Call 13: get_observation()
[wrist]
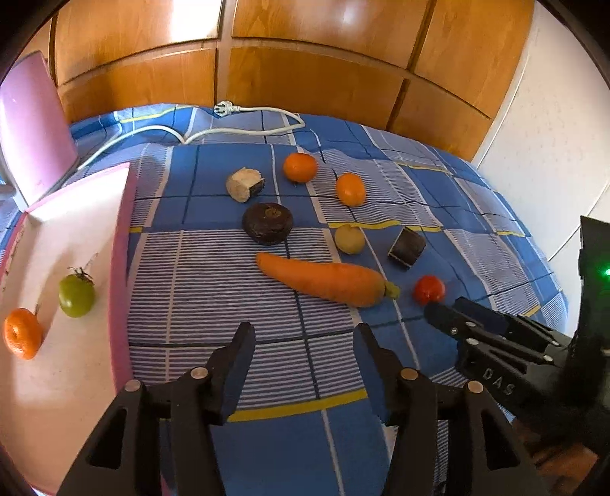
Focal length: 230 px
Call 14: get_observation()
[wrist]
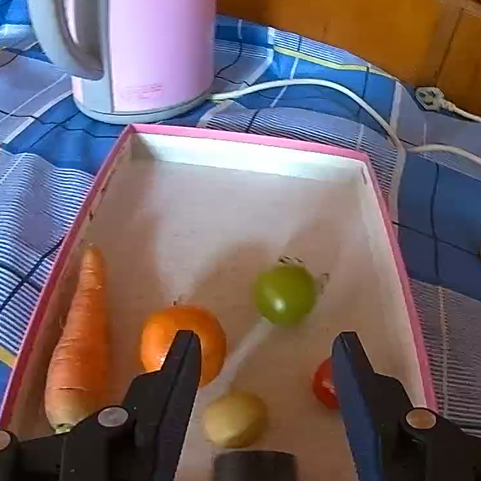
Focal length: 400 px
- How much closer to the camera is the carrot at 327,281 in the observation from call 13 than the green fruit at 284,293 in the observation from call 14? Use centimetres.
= 3.9
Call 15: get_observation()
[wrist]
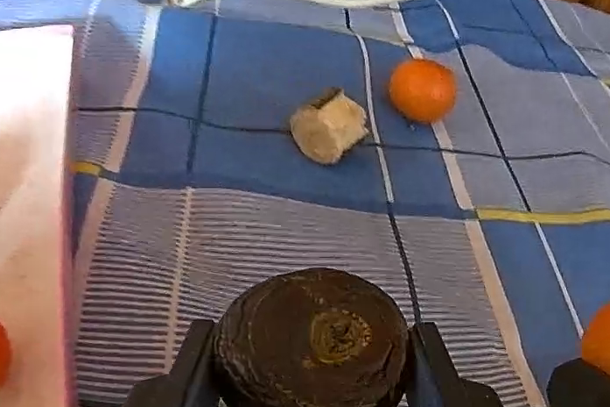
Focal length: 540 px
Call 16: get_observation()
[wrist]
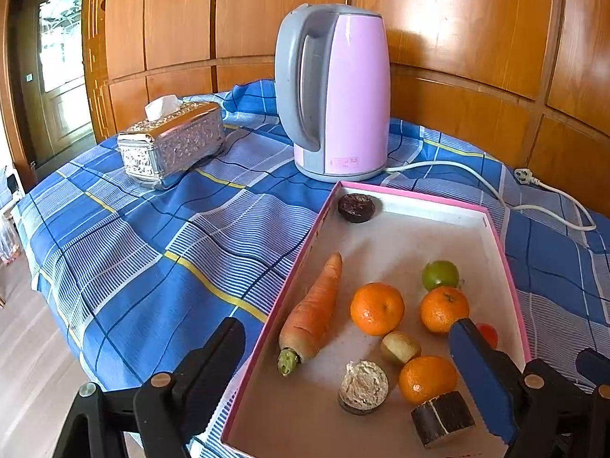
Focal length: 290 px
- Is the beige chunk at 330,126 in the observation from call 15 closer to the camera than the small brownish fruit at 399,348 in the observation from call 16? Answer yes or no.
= no
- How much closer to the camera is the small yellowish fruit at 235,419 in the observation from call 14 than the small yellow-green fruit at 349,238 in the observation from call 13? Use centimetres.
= 4.3
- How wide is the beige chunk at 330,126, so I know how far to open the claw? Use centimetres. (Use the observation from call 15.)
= 3.7
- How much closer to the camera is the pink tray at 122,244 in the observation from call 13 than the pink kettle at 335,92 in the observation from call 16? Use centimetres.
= 17.1
